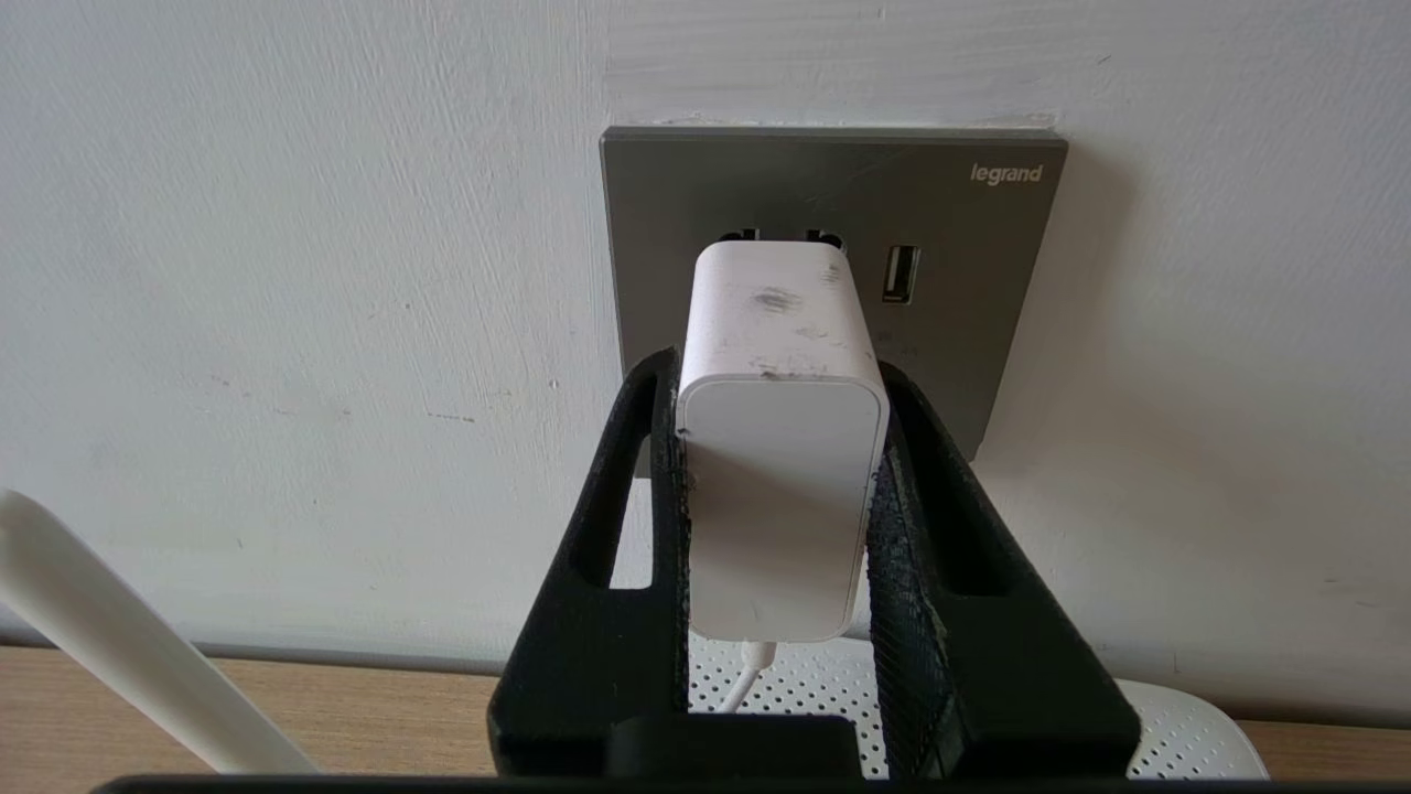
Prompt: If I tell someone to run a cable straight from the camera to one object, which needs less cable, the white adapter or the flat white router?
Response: The white adapter

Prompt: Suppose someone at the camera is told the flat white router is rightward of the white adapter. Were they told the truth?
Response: Yes

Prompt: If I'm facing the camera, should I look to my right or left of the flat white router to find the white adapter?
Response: Right

